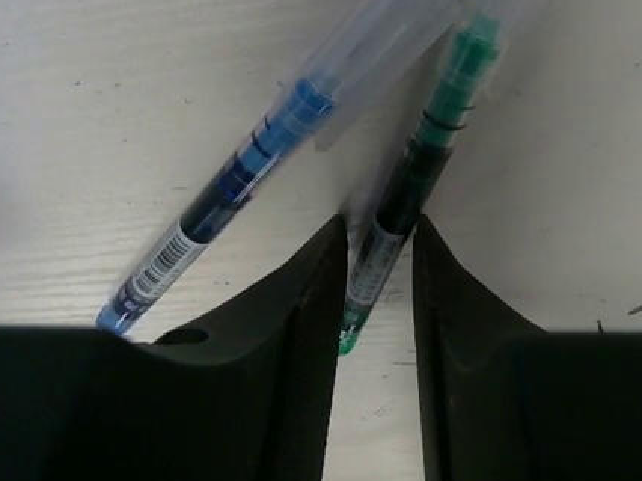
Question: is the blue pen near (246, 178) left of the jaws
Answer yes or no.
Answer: Yes.

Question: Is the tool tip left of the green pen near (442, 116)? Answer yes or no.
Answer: Yes.

